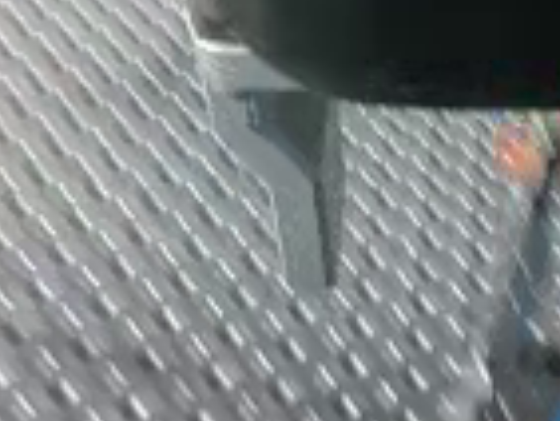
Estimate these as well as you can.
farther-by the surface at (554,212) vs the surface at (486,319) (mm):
64
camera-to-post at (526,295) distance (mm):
434
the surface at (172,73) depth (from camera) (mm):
518
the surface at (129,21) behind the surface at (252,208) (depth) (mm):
99
